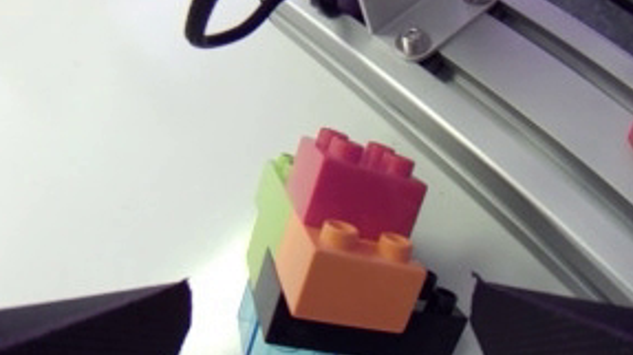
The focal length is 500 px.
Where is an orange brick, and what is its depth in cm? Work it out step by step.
Location: (353, 278)
Edges: (340, 322), (355, 229)
Apparent size = sqrt((355 - 340)^2 + (322 - 229)^2) = 94 px
True size ≈ 2.4 cm
Distance from the camera = focal length * true size / apparent size = 500 * 2.4 / 94 = 12.8 cm
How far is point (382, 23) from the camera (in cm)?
20.2
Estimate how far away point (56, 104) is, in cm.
31.5
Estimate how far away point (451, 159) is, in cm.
19.6
